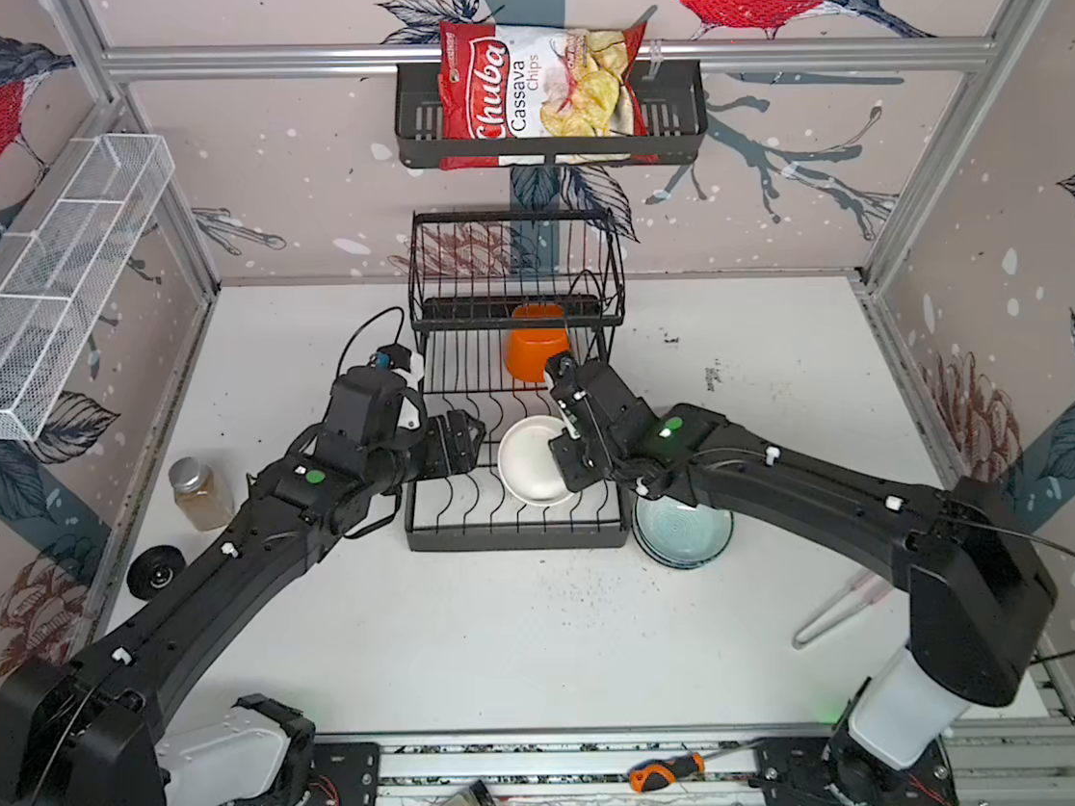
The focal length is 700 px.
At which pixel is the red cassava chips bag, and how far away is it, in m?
(511, 96), 0.885 m
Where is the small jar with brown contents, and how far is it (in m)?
(201, 495), 0.878 m
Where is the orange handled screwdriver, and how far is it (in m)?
(658, 774), 0.735 m
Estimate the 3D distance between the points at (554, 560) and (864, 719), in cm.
38.4
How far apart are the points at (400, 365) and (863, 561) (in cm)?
45.6
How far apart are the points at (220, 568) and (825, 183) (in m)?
1.050
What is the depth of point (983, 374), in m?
0.999
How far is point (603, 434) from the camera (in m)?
0.652
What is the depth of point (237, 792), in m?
0.589
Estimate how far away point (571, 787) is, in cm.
75.6
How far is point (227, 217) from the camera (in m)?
1.176
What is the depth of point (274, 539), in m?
0.527
